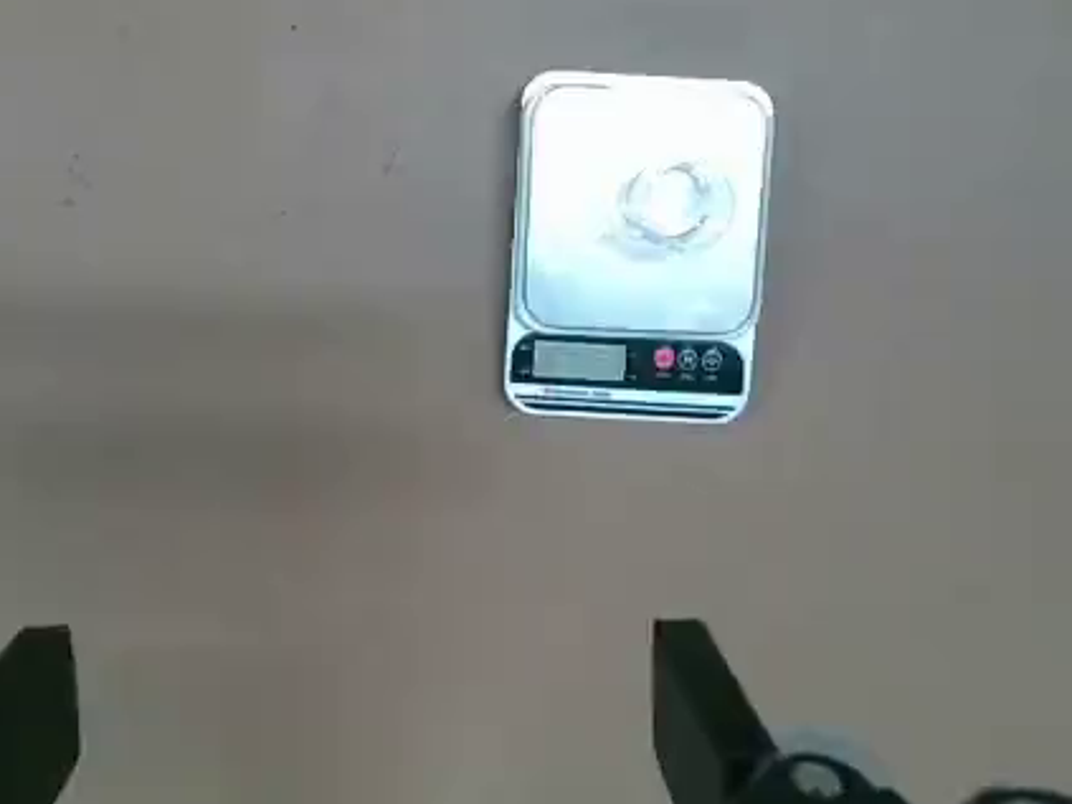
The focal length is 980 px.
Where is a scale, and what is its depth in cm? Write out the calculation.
Pixel: (639, 216)
Opposite edges: (627, 417), (649, 78)
Apparent span = sqrt((649 - 627)**2 + (417 - 78)**2) = 340 px
True span ~ 20.1 cm
Distance = focal length * true span / apparent span = 980 * 20.1 / 340 = 57.9 cm
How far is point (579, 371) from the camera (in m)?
0.59
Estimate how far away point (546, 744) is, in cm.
63.6
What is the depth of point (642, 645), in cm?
62.7
